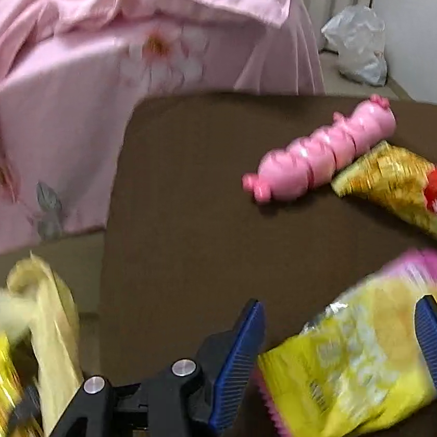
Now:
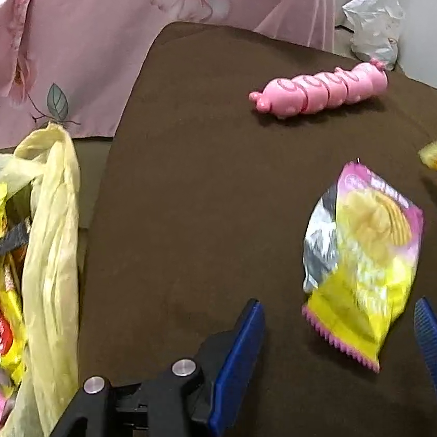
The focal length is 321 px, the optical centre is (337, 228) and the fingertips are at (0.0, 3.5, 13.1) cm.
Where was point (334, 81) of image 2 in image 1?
[337, 138]
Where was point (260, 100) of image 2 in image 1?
[257, 188]
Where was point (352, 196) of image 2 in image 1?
[384, 287]
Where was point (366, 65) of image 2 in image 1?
[367, 106]
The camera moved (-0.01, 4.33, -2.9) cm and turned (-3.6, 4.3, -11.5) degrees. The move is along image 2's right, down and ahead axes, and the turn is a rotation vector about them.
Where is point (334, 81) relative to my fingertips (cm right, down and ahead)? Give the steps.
Same point in image 1: (337, 138)
Lens distortion: too large to triangulate
Depth ≈ 23.9 cm
Right of the camera ≈ -0.3 cm
Down from the camera ≈ -11.8 cm
From the fingertips = (right, down, depth) − fingertips = (-0.3, -11.8, 23.9) − (0.0, 3.5, 13.1) = (-0.3, -15.3, 10.8) cm
Would the fingertips close on that exact spot? no
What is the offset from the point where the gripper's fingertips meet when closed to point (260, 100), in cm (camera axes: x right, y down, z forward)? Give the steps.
Same point in image 1: (257, 188)
Lens distortion: too large to triangulate
Depth ≈ 20.3 cm
Right of the camera ≈ -5.3 cm
Down from the camera ≈ -8.7 cm
From the fingertips = (right, down, depth) − fingertips = (-5.3, -8.7, 20.3) − (0.0, 3.5, 13.1) = (-5.3, -12.2, 7.2) cm
Would the fingertips close on that exact spot? no
